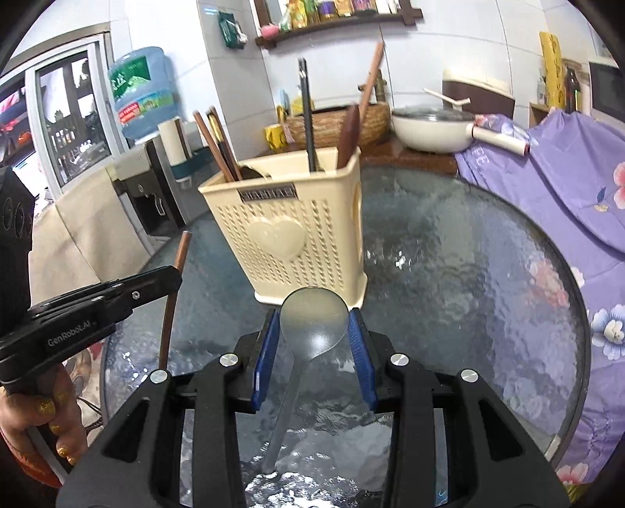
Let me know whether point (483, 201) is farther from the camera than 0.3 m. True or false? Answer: true
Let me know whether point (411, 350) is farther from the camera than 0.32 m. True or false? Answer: false
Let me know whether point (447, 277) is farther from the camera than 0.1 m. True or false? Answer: true
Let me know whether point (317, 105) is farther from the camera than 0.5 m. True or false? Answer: true
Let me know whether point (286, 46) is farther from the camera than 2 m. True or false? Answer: false
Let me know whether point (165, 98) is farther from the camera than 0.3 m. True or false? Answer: true
